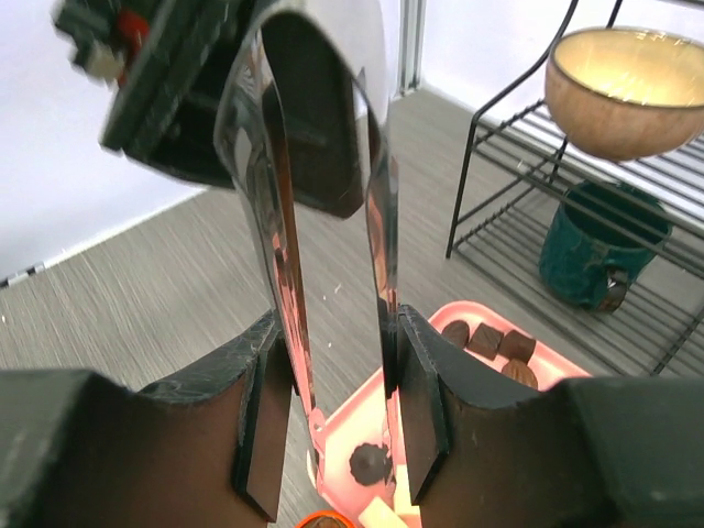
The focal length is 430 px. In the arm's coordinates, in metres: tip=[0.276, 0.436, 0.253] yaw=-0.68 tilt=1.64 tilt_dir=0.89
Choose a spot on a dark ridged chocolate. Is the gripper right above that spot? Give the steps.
Dark ridged chocolate: at (369, 461)
Going straight down, the gripper lands at: (363, 503)
Offset right in the picture ≈ 0.004 m
Offset up in the picture ≈ 0.022 m
Picture right, in the arm's axes = (cos(yaw), sin(yaw)) = (cos(-0.68), sin(-0.68)) = (0.778, -0.629)
Picture up, in the arm's axes = (-sin(yaw), cos(yaw)) = (0.629, 0.778)
Move = offset right × picture right + offset up × picture up = 0.004 × (0.778, -0.629) + 0.022 × (0.629, 0.778) = (0.017, 0.015) m
Target = tip + move = (0.276, 0.436) + (0.017, 0.015) = (0.293, 0.451) m
Distance to move = √(0.017² + 0.015²) = 0.023 m
Lined up (within 0.02 m)? 0.023 ≥ 0.02, so no
